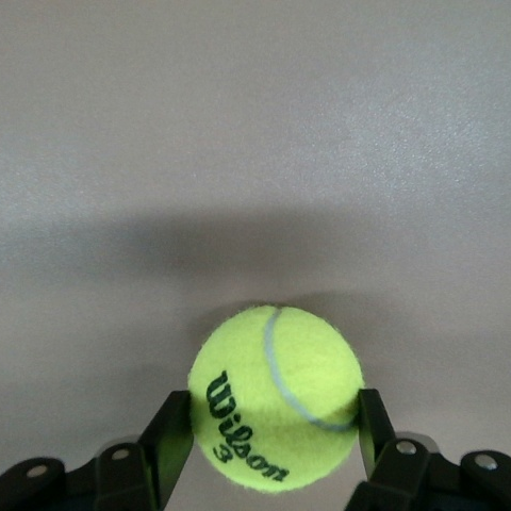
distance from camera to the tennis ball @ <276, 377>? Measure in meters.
Maybe 0.132 m.
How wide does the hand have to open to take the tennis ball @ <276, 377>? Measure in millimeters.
About 60 mm across.
